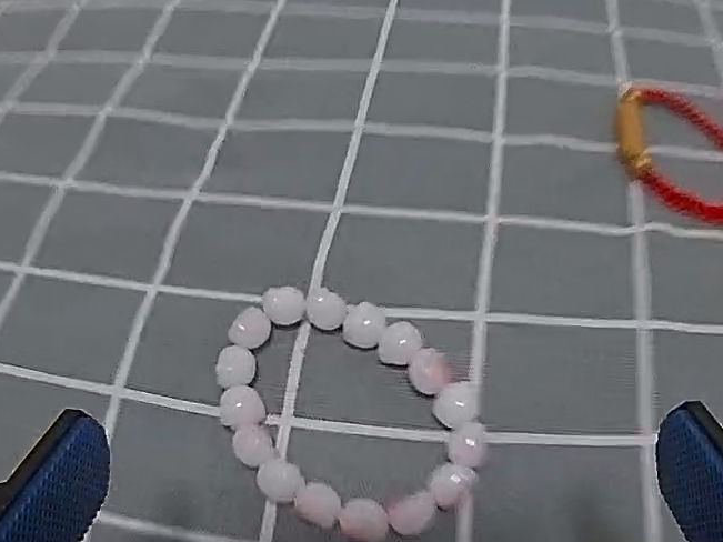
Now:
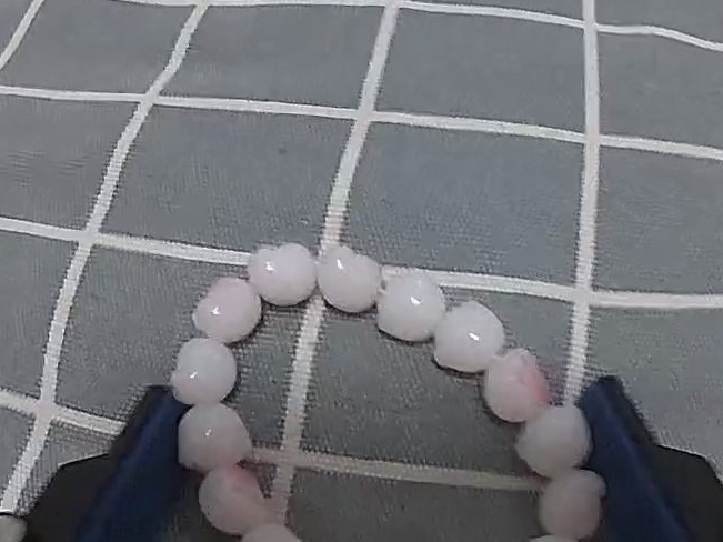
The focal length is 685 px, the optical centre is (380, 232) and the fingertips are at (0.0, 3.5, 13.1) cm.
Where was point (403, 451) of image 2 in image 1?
[359, 415]
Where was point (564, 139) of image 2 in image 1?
[473, 220]
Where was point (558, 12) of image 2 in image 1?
[477, 128]
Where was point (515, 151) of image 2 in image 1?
[438, 229]
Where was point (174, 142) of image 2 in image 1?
[209, 226]
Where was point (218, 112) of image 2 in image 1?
[238, 206]
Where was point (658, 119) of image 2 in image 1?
[542, 203]
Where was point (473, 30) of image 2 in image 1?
[414, 146]
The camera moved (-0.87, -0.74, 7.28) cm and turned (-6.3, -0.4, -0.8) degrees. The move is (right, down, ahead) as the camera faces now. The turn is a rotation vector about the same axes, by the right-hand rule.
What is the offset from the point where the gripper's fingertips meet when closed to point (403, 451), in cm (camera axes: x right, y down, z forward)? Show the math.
In image 1: (359, 415)
Lens distortion: small
Corrected for the turn = (359, 415) rotated by (6.3, 0.4, 0.8) degrees = (362, 336)
Parallax in y = 336 − 451 = -115 px
Pixels from centre = 336 − 232 = 104 px
Depth = (focal length × move down − pixels from centre × move ahead) / parallax = (685 × (-0.74) − 104 × 7.28) / (-115) = (-506.9 − 757.12) / (-115) = -1264.02 / (-115) = 11.0 cm
Right of the camera ≈ 0.4 cm
Down from the camera ≈ 3.7 cm
Offset = (right, down, depth) − fingertips = (0.4, 3.7, 11.0) − (0.0, 3.5, 13.1) = (0.4, 0.2, -2.1) cm
Between the fingers? yes
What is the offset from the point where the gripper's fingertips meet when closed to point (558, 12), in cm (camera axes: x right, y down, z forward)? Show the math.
In image 1: (477, 128)
Lens distortion: too large to triangulate
Depth ≈ 16.6 cm
Right of the camera ≈ 4.6 cm
Down from the camera ≈ -5.7 cm
Offset = (right, down, depth) − fingertips = (4.6, -5.7, 16.6) − (0.0, 3.5, 13.1) = (4.6, -9.2, 3.5) cm
Between the fingers? no
